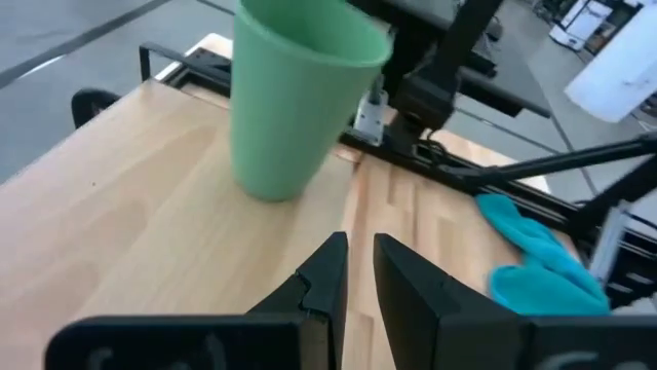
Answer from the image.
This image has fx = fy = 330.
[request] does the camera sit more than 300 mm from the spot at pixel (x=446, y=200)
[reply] Yes
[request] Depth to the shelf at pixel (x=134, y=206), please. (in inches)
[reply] 8.1 in
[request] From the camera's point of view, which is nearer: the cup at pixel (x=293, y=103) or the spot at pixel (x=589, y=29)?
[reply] The cup at pixel (x=293, y=103)
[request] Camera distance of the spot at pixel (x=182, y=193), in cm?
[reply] 22.1 cm
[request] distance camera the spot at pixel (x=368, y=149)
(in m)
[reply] 0.556 m
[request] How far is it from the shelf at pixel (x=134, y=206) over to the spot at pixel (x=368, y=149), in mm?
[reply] 404 mm
